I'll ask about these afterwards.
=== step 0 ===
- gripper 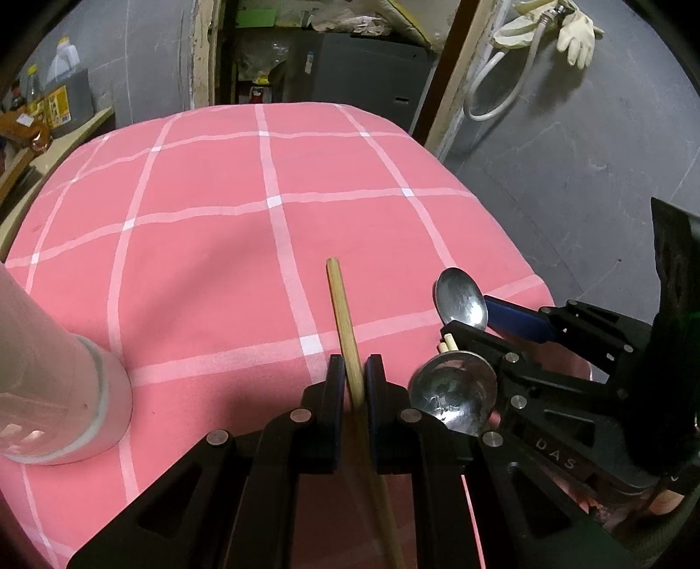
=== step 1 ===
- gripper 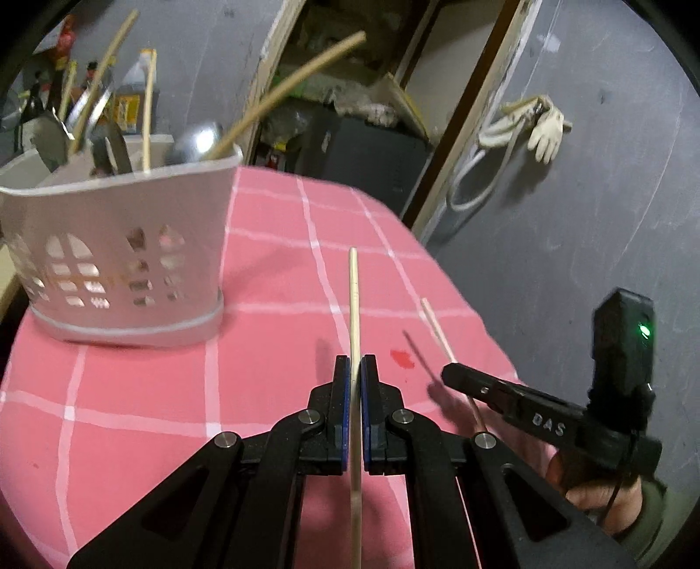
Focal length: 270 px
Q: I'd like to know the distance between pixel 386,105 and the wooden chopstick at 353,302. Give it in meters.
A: It's about 1.313 metres.
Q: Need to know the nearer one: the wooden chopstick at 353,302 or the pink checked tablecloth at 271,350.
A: That would be the wooden chopstick.
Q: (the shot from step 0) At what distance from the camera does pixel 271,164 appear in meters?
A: Roughly 0.192 metres.
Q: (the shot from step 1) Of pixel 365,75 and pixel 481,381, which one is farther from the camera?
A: It's pixel 365,75.
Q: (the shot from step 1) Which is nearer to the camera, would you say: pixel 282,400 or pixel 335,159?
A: Pretty sure it's pixel 282,400.
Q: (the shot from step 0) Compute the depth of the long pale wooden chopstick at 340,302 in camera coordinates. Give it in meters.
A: 0.139 metres from the camera.
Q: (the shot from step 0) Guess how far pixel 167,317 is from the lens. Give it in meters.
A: Maybe 0.115 metres.
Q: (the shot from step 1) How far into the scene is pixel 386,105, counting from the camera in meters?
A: Roughly 1.059 metres.
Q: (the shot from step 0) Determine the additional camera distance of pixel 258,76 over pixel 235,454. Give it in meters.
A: Around 1.133 metres, I think.
